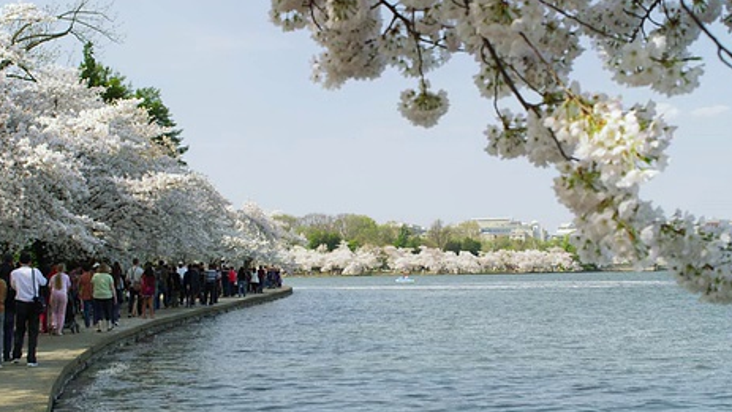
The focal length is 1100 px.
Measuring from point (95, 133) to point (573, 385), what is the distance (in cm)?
1832

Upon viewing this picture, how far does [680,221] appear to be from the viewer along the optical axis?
13.0 feet

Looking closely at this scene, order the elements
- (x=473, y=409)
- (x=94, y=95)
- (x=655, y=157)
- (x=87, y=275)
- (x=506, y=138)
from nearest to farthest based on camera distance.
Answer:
(x=655, y=157)
(x=506, y=138)
(x=473, y=409)
(x=87, y=275)
(x=94, y=95)

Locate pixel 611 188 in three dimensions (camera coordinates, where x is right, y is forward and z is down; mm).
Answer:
(790, 3546, -56)

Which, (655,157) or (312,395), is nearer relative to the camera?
(655,157)

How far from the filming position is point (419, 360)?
24.5 m

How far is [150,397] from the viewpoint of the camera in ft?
54.8

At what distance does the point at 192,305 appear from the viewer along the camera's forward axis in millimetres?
44337

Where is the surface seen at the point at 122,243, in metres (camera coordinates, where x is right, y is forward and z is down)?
(-7.99, 35.80, 1.24)

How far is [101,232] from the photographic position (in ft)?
112

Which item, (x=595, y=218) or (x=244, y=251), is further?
(x=244, y=251)

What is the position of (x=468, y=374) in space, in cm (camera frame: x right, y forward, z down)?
(202, 2152, 333)

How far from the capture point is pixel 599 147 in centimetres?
350

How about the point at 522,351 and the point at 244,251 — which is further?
the point at 244,251

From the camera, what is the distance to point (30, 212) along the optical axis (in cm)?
2589

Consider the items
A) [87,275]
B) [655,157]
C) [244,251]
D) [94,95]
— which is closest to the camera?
[655,157]

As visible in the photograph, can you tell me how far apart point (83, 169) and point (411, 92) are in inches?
1216

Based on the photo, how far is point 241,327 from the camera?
3551cm

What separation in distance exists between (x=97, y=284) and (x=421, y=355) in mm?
7671

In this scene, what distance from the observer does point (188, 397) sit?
55.9 ft

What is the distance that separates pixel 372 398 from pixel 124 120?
24853 mm

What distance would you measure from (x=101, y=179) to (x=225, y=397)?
19.6m

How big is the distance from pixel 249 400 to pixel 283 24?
1230 cm
